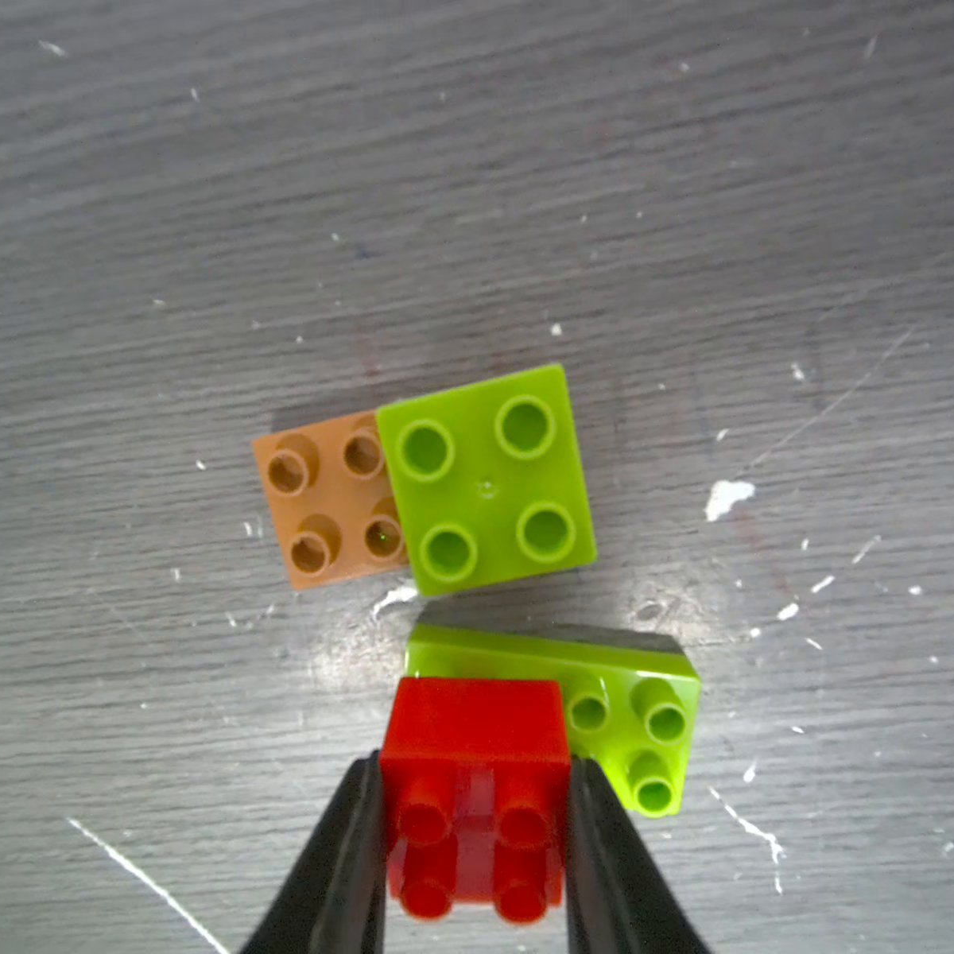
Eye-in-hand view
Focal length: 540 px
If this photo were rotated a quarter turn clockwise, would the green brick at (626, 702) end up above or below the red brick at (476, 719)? below
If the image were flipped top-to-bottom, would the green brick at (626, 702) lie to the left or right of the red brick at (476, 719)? right
